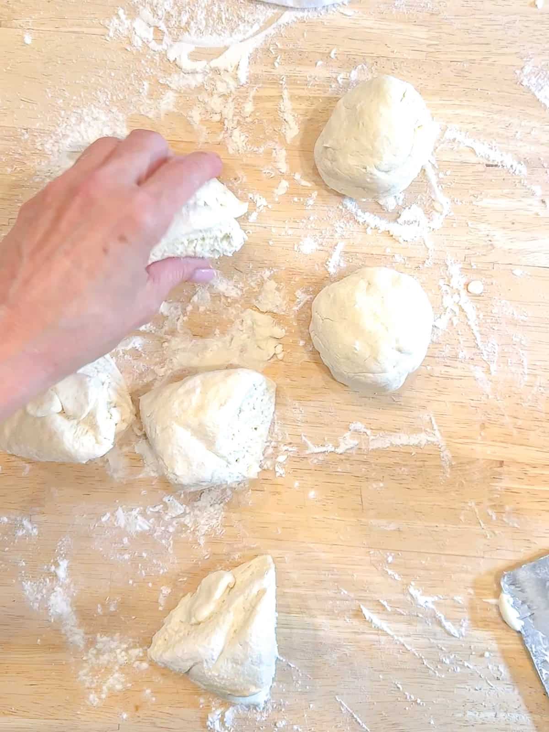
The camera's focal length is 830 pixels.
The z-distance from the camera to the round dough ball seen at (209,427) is 0.54 meters.
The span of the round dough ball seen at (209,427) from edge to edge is 0.09 meters.
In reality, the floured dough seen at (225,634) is 0.09 meters wide.
